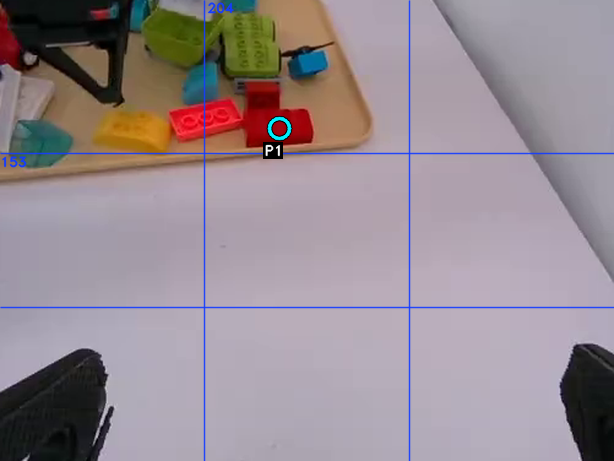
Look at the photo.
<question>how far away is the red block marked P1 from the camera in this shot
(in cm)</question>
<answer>Depth: 45.4 cm.</answer>
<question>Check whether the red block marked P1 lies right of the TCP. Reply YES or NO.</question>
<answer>NO.</answer>
